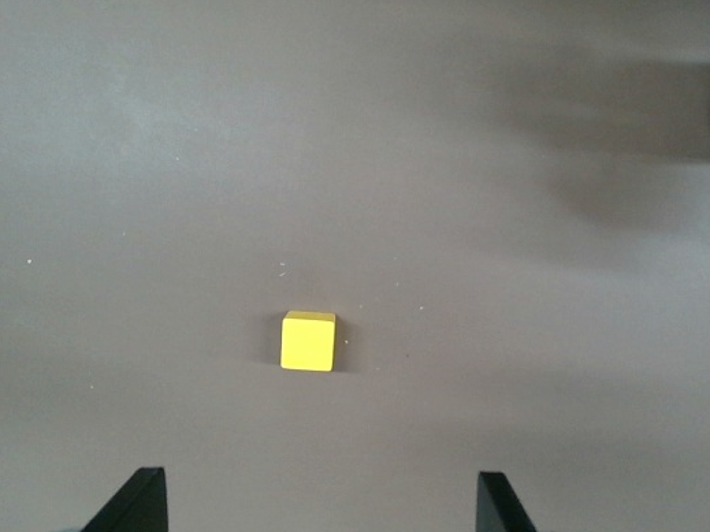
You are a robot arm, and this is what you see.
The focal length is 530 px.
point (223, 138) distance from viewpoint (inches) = 21
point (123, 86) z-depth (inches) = 21
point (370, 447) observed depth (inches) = 22
